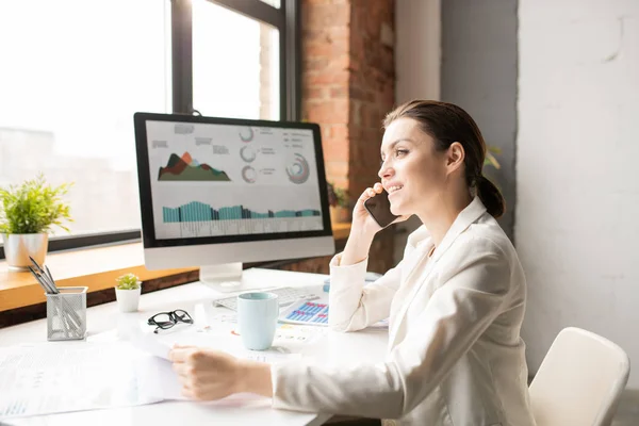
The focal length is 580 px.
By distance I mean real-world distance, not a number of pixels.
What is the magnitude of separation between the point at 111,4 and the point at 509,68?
1.90 meters

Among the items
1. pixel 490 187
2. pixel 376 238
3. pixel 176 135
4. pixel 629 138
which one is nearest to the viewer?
pixel 490 187

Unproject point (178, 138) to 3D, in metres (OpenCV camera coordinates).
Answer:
(-0.40, -0.21, 1.65)

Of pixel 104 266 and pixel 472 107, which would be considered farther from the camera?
pixel 472 107

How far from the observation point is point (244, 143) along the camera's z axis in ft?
5.79

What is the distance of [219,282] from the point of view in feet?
5.95

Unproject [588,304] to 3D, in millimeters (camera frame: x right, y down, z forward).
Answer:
(1298, 440, 2779)

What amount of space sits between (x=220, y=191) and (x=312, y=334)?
0.58 metres

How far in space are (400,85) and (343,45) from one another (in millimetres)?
541

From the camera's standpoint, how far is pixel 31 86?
1.94m

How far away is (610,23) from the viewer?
2.63 metres

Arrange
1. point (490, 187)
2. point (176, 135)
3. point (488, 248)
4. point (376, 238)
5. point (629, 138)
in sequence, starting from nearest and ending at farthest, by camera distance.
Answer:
point (488, 248), point (490, 187), point (176, 135), point (629, 138), point (376, 238)

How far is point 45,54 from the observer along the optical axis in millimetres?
1976

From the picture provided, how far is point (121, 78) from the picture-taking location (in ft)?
7.38

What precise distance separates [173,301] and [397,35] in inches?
89.8

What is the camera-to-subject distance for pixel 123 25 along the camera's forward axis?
2.25m

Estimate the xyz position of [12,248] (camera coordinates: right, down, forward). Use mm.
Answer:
(-850, 99, 1592)

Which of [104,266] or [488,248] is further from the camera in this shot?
[104,266]

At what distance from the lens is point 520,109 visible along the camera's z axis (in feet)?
9.49

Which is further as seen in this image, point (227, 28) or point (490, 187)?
point (227, 28)

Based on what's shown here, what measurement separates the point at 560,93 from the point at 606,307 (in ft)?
3.42

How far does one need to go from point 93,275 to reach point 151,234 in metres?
0.21

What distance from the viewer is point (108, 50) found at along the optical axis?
219 cm
